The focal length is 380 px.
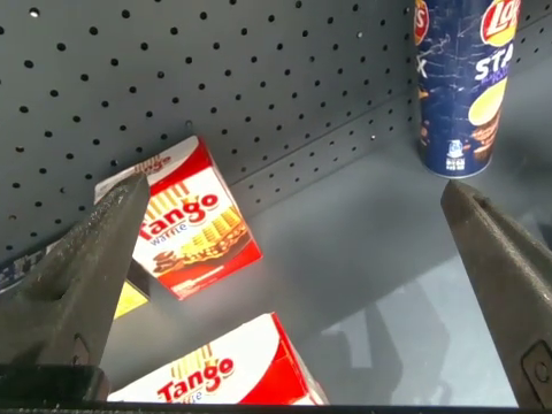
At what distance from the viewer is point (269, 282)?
369mm

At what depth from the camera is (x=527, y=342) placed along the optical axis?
8.2 centimetres

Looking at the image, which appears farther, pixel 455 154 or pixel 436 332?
pixel 455 154

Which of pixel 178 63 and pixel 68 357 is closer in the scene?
pixel 68 357

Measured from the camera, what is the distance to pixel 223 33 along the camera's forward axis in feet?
0.97

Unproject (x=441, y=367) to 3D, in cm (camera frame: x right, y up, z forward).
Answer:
(12.4, -12.0, 28.5)

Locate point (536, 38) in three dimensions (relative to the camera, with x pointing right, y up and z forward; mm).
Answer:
(297, 192, 439)

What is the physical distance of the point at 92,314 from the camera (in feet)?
0.27

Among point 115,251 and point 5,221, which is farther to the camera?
point 5,221

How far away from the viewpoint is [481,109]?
12.77 inches

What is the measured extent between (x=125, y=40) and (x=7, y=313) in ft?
0.82

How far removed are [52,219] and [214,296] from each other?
6.54 inches

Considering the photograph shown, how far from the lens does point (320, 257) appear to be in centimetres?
37.1

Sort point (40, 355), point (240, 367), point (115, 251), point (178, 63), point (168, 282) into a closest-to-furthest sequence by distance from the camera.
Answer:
point (40, 355)
point (115, 251)
point (240, 367)
point (178, 63)
point (168, 282)

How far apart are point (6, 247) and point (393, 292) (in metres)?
0.35

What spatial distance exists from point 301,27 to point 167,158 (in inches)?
6.15

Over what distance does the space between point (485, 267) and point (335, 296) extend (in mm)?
252

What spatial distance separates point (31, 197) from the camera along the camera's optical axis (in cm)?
31.4

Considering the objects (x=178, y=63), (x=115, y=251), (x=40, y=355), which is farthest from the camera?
(x=178, y=63)

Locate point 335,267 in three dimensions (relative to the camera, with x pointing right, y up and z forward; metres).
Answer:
(0.056, -0.057, 0.361)

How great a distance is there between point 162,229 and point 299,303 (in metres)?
0.14

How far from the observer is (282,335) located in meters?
0.19

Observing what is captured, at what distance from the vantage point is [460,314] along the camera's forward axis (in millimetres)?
305
